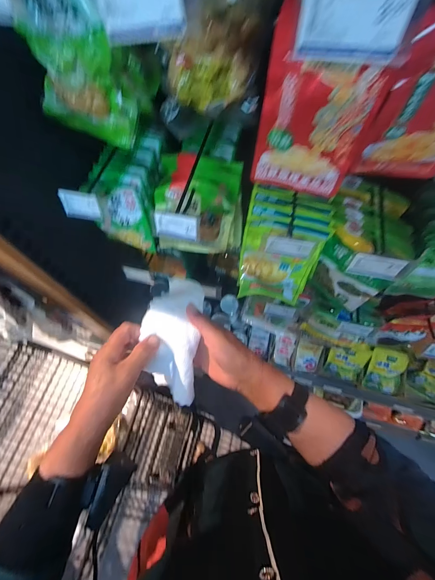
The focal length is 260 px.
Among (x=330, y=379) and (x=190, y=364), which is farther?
(x=330, y=379)

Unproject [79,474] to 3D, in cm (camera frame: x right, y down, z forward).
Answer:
(-15.3, 20.5, 29.0)

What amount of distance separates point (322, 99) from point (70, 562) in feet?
2.55

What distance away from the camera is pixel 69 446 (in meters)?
0.29

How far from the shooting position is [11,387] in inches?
28.98

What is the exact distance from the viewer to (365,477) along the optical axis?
0.30 m

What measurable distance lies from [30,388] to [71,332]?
0.778 feet

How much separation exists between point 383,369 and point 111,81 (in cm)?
103.0

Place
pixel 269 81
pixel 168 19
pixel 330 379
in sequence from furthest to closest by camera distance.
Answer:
1. pixel 330 379
2. pixel 269 81
3. pixel 168 19

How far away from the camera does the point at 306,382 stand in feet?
3.23

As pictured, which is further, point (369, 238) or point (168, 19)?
point (369, 238)

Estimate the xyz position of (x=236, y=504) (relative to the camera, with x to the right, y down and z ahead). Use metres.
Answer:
(0.026, 0.292, 0.354)

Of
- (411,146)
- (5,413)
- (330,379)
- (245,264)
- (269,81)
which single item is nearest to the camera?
(269,81)

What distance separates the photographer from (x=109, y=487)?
30.7cm

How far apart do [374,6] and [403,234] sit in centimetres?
32.8

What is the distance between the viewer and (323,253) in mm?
504

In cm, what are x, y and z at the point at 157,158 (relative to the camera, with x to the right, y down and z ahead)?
(-12.1, -26.2, 52.0)

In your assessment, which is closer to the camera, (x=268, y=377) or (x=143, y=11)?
(x=143, y=11)

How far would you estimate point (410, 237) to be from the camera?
409 mm

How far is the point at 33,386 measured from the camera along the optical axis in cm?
74.9

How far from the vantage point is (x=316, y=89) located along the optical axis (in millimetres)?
253

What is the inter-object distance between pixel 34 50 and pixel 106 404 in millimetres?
416

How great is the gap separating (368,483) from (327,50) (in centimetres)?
41.5
